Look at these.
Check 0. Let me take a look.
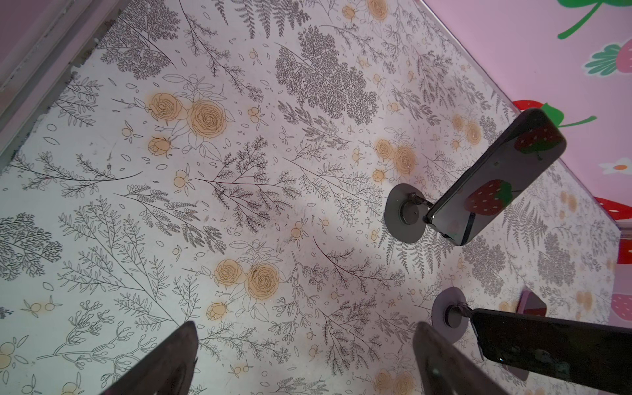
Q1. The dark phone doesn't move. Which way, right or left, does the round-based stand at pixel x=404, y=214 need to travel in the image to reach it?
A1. right

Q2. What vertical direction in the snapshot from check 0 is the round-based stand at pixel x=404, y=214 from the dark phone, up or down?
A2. up

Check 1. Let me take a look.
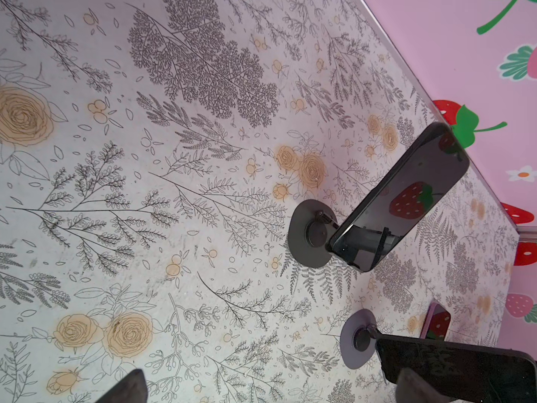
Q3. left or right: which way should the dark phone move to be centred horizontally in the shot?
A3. left

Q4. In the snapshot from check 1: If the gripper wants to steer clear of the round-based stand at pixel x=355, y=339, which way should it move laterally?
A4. left

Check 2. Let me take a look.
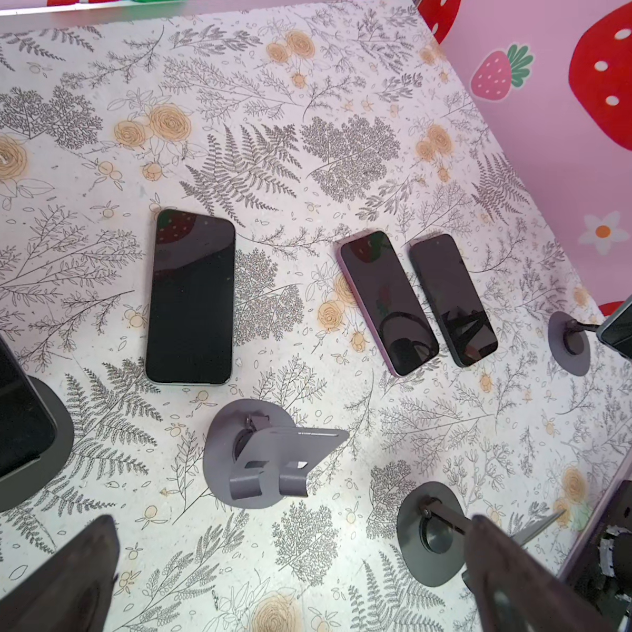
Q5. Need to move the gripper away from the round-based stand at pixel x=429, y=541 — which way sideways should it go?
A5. left

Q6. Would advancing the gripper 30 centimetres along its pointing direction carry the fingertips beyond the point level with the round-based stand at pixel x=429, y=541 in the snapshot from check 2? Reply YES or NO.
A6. YES

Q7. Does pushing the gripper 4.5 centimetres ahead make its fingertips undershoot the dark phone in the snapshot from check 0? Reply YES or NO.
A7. YES

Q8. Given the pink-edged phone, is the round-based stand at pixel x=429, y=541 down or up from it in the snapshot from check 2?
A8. down

